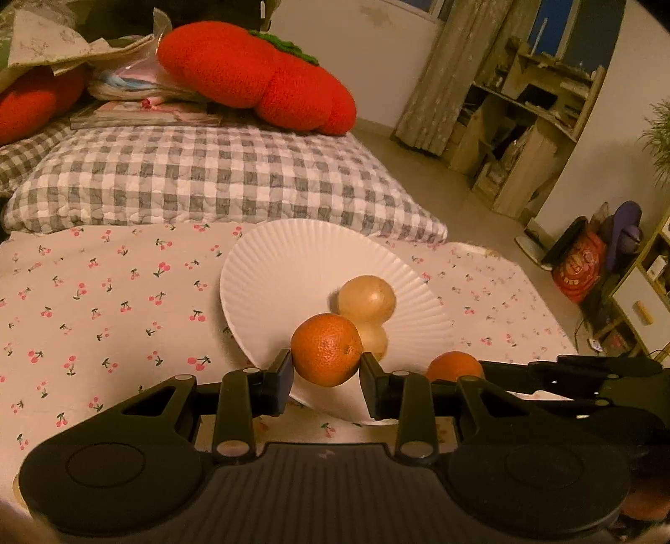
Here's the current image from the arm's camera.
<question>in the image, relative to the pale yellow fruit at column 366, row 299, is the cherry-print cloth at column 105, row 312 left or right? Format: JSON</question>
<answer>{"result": "left"}</answer>
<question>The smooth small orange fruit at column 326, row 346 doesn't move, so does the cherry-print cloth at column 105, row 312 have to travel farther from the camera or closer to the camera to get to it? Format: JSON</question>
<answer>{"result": "closer"}</answer>
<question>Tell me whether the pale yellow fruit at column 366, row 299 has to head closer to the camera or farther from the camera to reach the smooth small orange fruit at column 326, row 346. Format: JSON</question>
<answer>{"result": "closer"}</answer>
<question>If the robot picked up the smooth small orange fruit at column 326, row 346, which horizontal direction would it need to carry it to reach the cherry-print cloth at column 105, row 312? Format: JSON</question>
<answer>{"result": "left"}</answer>
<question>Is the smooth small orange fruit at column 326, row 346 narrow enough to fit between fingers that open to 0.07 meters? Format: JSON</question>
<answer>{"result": true}</answer>
